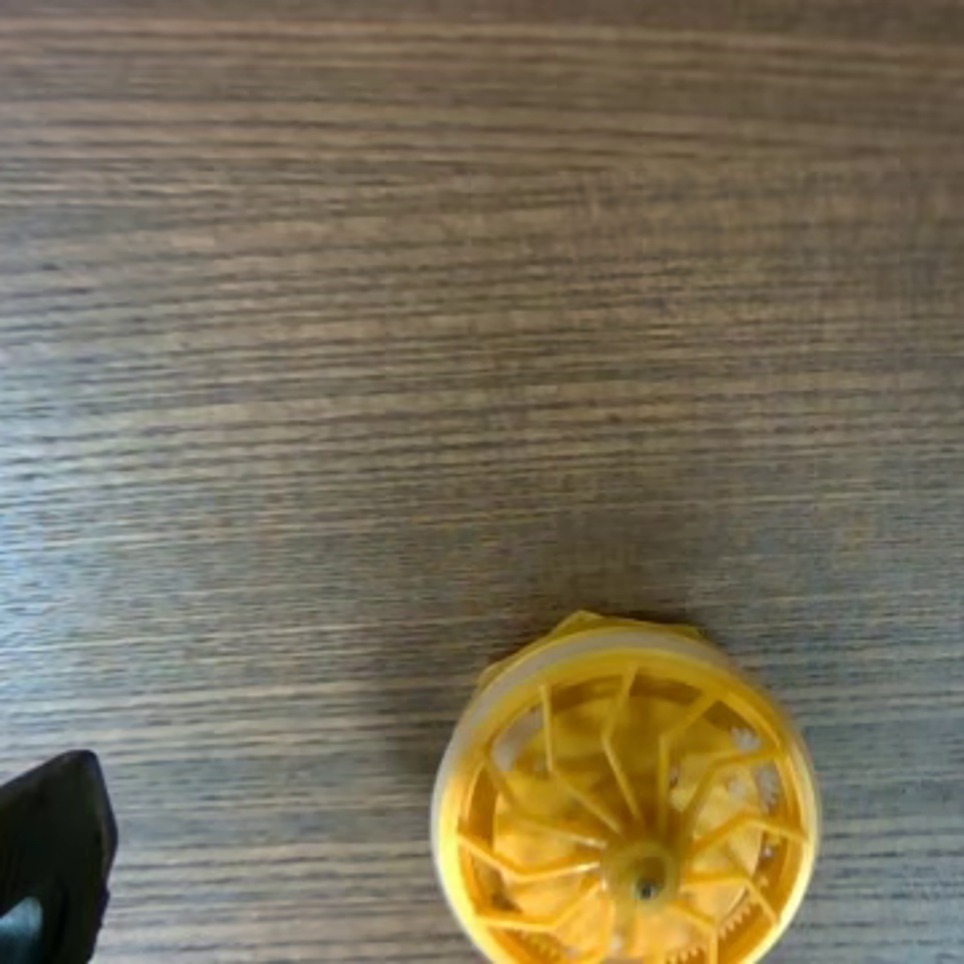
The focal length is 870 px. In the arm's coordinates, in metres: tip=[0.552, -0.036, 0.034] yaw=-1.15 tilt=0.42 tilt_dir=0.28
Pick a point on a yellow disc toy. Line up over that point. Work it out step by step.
Yellow disc toy: at (625, 799)
Going straight down, the gripper lands at: (539, 747)
Error right in the image ≈ 0.011 m
Error up in the image ≈ -0.006 m
Image right, in the arm's axes = (cos(yaw), sin(yaw)) = (cos(-1.15), sin(-1.15)) = (0.408, -0.913)
Image up, in the arm's axes = (-sin(yaw), cos(yaw)) = (0.913, 0.408)
Move = error right · image right + error up · image up = 0.011 · (0.408, -0.913) + (-0.006) · (0.913, 0.408) = (-0.001, -0.012) m
Goal = tip + move = (0.552, -0.036) + (-0.001, -0.012) = (0.551, -0.048) m
Distance to move = √((-0.001)² + (-0.012)²) = 0.012 m
Lined up before moving (within 0.02 m)? 0.012 < 0.02, so yes
